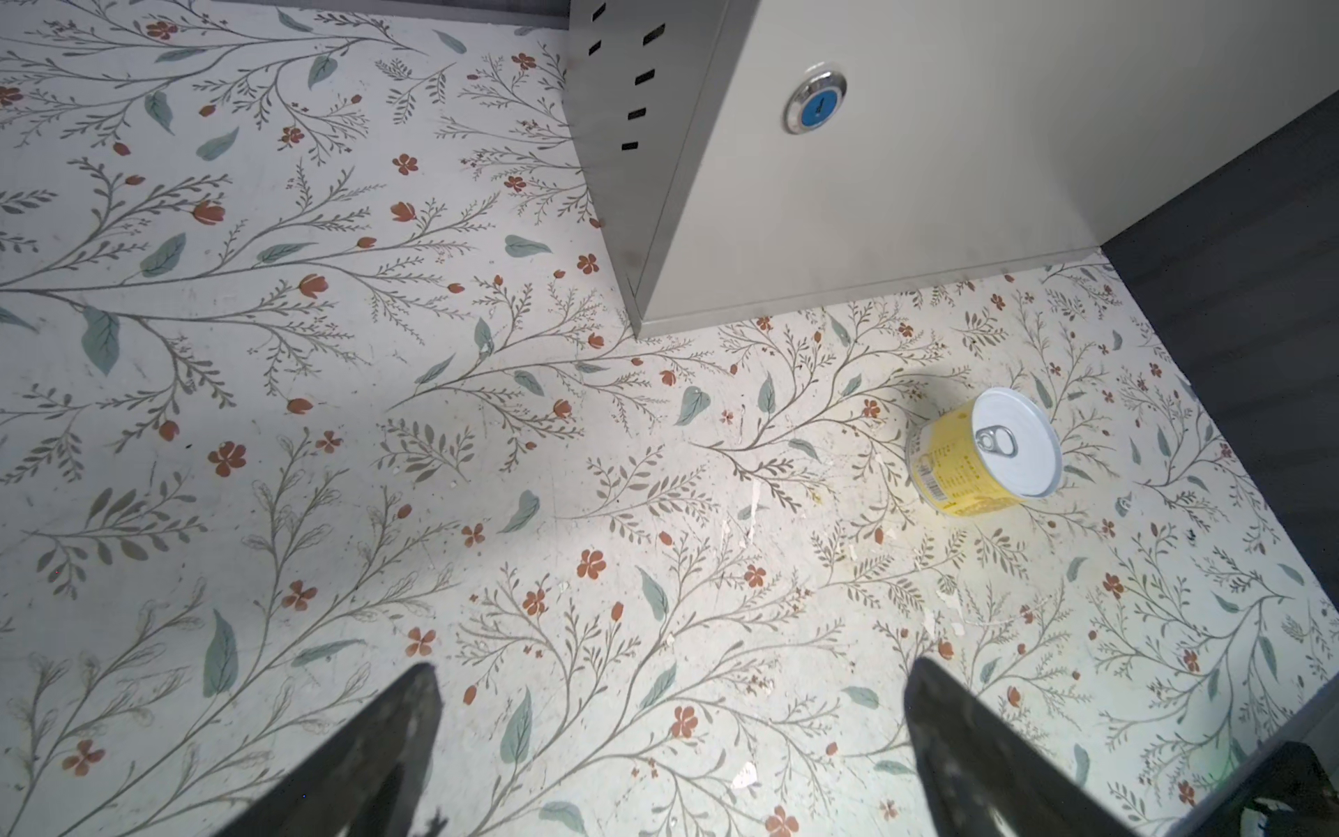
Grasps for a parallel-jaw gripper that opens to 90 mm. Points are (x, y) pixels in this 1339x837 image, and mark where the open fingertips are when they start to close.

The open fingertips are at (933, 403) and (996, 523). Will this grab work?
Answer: Yes

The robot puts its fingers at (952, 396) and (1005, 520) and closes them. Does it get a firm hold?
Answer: Yes

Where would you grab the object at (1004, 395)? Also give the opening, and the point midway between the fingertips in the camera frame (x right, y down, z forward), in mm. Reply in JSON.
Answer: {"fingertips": [[949, 397], [1008, 519]], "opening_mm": 90, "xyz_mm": [226, 26, 346]}

